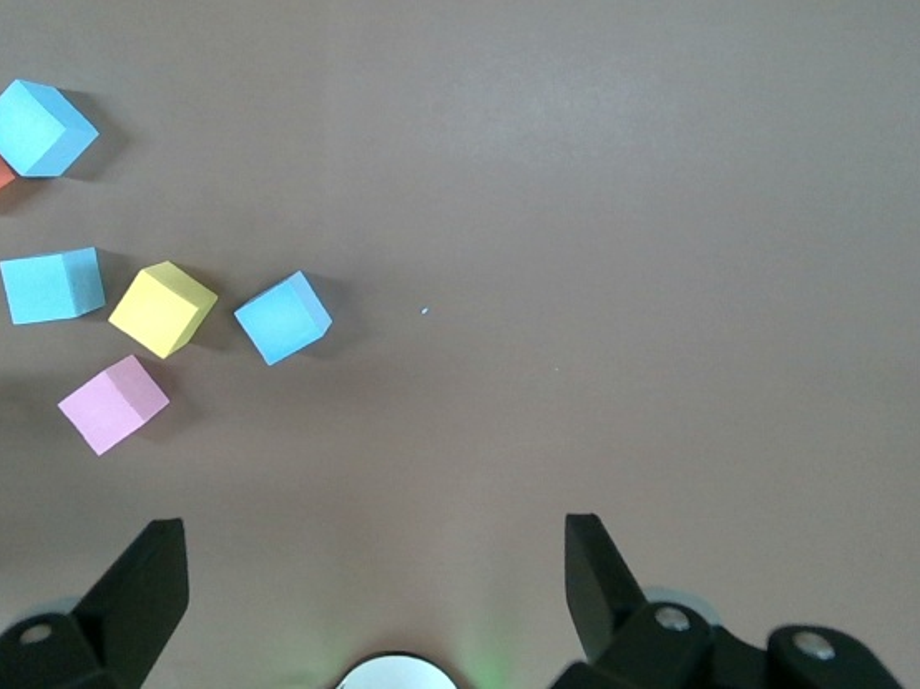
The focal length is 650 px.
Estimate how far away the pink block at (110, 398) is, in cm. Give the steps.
Actual size ≈ 6.3 cm
Edge pixels: (94, 377), (135, 431)
Size in pixels = sqrt((135 - 94)^2 + (431 - 377)^2) = 68 px
Distance = focal length * actual size / size in pixels = 650 * 6.3 / 68 = 60.2 cm
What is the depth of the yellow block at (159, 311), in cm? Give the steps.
Actual size ≈ 7.6 cm
Edge pixels: (139, 341), (186, 275)
Size in pixels = sqrt((186 - 139)^2 + (341 - 275)^2) = 81 px
Distance = focal length * actual size / size in pixels = 650 * 7.6 / 81 = 61.0 cm
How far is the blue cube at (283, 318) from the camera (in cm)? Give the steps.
Actual size ≈ 6.2 cm
Edge pixels: (266, 290), (302, 348)
Size in pixels = sqrt((302 - 266)^2 + (348 - 290)^2) = 68 px
Distance = focal length * actual size / size in pixels = 650 * 6.2 / 68 = 59.3 cm
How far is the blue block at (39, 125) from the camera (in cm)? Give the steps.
Actual size ≈ 7.8 cm
Edge pixels: (4, 161), (66, 99)
Size in pixels = sqrt((66 - 4)^2 + (161 - 99)^2) = 88 px
Distance = focal length * actual size / size in pixels = 650 * 7.8 / 88 = 57.6 cm
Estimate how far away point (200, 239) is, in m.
0.634
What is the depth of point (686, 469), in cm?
66.5
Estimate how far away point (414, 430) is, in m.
0.665
